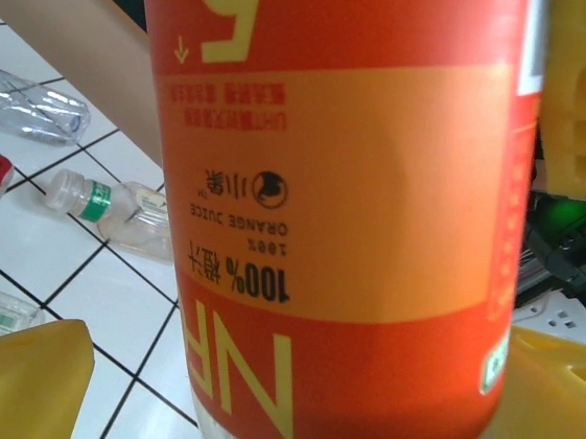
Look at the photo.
Operator: I need the offset from my fingertips to the orange-labelled bottle along my own left/right, up/down and forward/back axes.
Robot: 0.7 centimeters to the right; 6.3 centimeters up; 2.5 centimeters back
Operator: What is the depth gap between the gripper fingertips and the label seen at <100, 198>, along the approach direction only?
Robot: ~30.1 centimeters
Operator: Left or right of the claw is the label seen at <100, 198>?
Robot: Left
